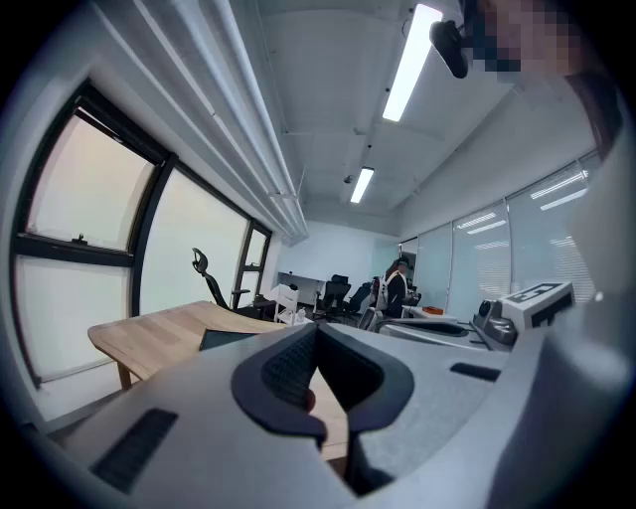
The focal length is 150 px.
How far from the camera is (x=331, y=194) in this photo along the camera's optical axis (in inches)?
163.71

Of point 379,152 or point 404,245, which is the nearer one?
point 379,152

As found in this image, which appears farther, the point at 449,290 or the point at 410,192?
the point at 410,192

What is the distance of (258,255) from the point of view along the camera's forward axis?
10.309 feet

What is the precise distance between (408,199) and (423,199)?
78.1 centimetres

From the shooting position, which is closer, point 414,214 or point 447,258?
point 447,258

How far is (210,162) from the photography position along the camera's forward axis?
0.989m

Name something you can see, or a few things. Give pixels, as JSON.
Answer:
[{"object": "box", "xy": [230, 340]}]

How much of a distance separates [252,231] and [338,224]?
102.53 inches

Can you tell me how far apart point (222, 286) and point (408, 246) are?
4.337m

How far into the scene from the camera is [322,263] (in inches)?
164.10

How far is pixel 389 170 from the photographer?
2818mm

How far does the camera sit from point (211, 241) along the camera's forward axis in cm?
165.7

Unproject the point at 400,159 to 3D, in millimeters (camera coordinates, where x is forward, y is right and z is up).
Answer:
(2423, 1642, 1824)

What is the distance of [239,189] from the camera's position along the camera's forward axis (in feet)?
5.035

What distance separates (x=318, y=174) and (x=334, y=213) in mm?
1402

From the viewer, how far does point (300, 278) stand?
407.1 centimetres

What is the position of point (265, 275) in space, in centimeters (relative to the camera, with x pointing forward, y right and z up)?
(331.6, -118.1, -53.9)
